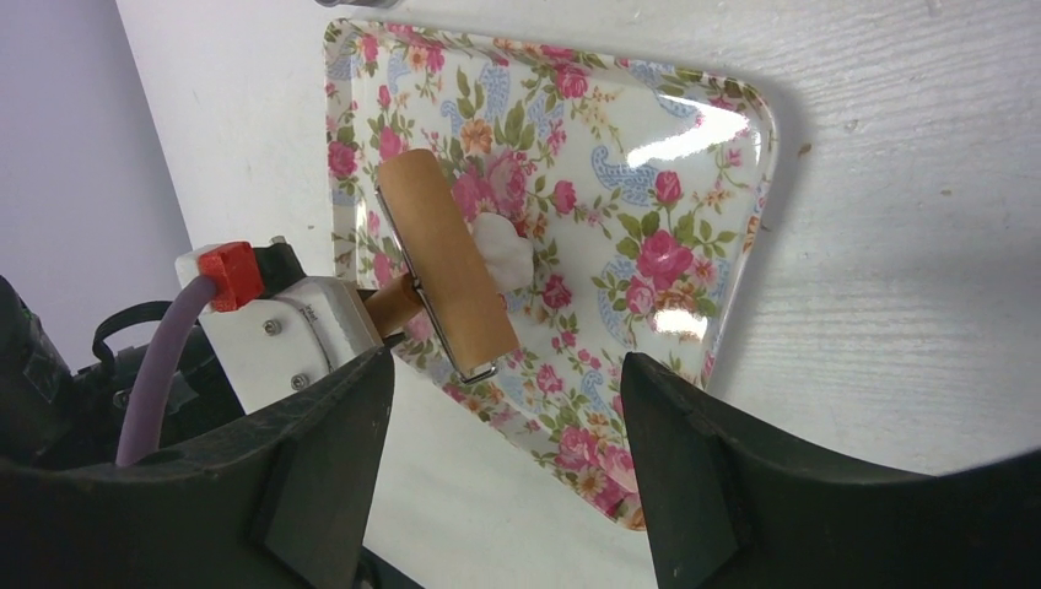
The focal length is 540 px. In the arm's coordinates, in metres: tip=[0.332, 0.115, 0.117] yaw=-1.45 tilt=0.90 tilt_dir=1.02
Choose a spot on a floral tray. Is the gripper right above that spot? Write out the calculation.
Floral tray: at (609, 147)
Where the gripper would land: (686, 273)
Error right in the image ~ -0.042 m
Error up in the image ~ 0.047 m
Image right, in the arm's axes = (cos(yaw), sin(yaw)) = (cos(-1.45), sin(-1.45)) = (0.121, -0.993)
Image up, in the arm's axes = (-sin(yaw), cos(yaw)) = (0.993, 0.121)
Move = error right * image right + error up * image up = -0.042 * (0.121, -0.993) + 0.047 * (0.993, 0.121) = (0.042, 0.047) m
Target = tip + move = (0.332, 0.115) + (0.042, 0.047) = (0.374, 0.162) m
Distance to move = sqrt(0.042**2 + 0.047**2) = 0.063 m
Lined up (within 0.02 m)? 0.063 >= 0.02, so no
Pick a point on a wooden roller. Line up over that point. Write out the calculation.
Wooden roller: at (438, 246)
Where the gripper would land: (686, 273)
Error right in the image ~ -0.093 m
Error up in the image ~ 0.004 m
Image right, in the arm's axes = (cos(yaw), sin(yaw)) = (cos(-1.45), sin(-1.45)) = (0.121, -0.993)
Image up, in the arm's axes = (-sin(yaw), cos(yaw)) = (0.993, 0.121)
Move = error right * image right + error up * image up = -0.093 * (0.121, -0.993) + 0.004 * (0.993, 0.121) = (-0.007, 0.093) m
Target = tip + move = (0.332, 0.115) + (-0.007, 0.093) = (0.325, 0.208) m
Distance to move = sqrt((-0.007)**2 + 0.093**2) = 0.093 m
Lined up before the move (within 0.02 m)? 0.093 >= 0.02, so no
